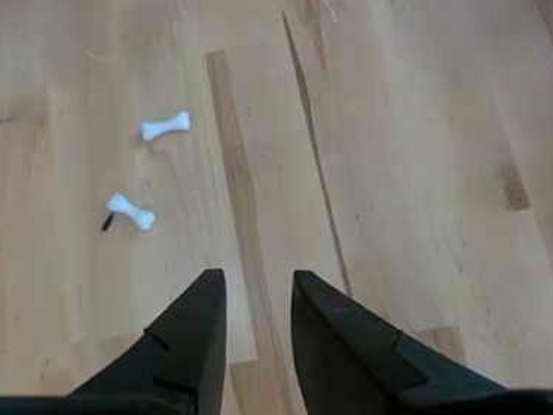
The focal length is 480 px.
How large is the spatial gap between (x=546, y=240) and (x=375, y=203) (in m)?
0.07

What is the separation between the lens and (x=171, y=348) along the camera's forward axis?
68mm

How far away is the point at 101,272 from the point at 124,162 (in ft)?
0.18

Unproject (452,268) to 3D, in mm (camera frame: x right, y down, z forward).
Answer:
(76, 27, 222)

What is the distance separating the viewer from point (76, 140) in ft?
0.79

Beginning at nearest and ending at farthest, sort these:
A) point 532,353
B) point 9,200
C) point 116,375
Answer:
point 116,375 < point 532,353 < point 9,200

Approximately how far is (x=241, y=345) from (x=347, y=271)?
0.190 ft

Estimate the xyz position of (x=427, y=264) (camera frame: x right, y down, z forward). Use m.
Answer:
(0.066, 0.025, 0.222)

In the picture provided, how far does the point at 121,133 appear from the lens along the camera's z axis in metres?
0.24

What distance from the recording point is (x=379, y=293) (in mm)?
220

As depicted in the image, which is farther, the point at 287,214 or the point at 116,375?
the point at 287,214

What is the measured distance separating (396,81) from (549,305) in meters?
0.12

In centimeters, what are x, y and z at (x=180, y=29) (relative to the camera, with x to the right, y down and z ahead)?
(-5.1, -9.5, 25.5)

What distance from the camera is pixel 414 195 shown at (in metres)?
0.23

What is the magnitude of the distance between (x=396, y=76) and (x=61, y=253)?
185mm

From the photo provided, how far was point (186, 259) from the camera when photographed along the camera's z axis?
0.741ft

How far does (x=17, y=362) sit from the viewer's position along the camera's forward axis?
21.6 centimetres

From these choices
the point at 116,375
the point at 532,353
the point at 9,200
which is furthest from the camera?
the point at 9,200

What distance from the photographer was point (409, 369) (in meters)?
0.07

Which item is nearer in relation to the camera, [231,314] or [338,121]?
[231,314]

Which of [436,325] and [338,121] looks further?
[338,121]

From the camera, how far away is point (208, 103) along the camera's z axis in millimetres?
244

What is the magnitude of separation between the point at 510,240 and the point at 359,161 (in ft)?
0.24
